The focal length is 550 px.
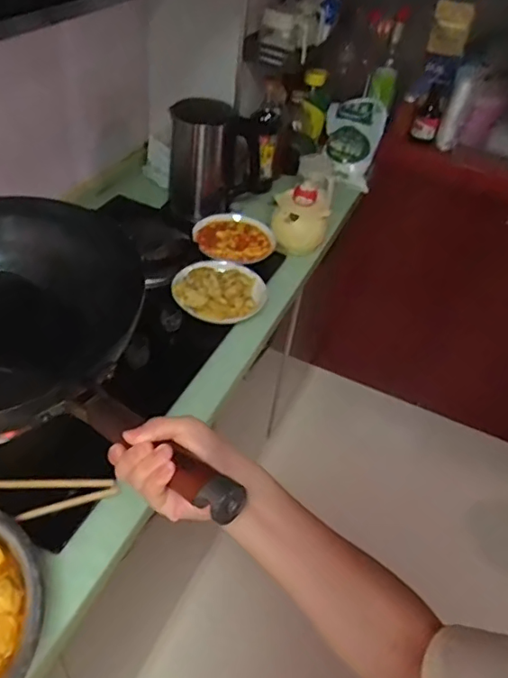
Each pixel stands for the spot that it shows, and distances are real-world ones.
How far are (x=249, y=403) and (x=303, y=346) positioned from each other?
1.096ft

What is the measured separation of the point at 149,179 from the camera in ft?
4.581

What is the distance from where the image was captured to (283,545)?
43.4 cm

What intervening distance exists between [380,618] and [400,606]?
1.9 centimetres

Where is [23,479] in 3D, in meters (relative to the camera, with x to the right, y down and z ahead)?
(-0.312, 0.190, 0.742)

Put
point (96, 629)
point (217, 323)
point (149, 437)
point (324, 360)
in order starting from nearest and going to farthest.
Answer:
point (149, 437) → point (217, 323) → point (96, 629) → point (324, 360)

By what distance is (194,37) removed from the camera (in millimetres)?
1266

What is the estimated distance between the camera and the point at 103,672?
4.320 ft

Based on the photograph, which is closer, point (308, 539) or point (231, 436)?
point (308, 539)

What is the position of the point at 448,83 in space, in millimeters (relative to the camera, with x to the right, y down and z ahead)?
(493, -649, 1414)

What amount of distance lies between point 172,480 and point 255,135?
1034mm

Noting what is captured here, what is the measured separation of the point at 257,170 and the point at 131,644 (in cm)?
119.5

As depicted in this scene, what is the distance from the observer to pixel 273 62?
1.252 m

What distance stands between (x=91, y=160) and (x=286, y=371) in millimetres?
1201

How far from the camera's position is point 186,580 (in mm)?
1374

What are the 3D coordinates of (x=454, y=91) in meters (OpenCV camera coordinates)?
(0.511, -0.630, 1.419)

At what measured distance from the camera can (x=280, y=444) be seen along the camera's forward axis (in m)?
2.355

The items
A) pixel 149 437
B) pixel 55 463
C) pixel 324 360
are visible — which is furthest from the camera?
pixel 324 360

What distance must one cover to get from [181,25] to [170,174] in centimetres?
32.8

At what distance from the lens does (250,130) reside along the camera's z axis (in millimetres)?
1258

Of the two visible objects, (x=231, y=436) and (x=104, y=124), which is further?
(x=231, y=436)

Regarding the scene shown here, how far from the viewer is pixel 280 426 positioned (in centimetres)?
231.7

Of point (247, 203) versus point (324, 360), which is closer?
point (247, 203)
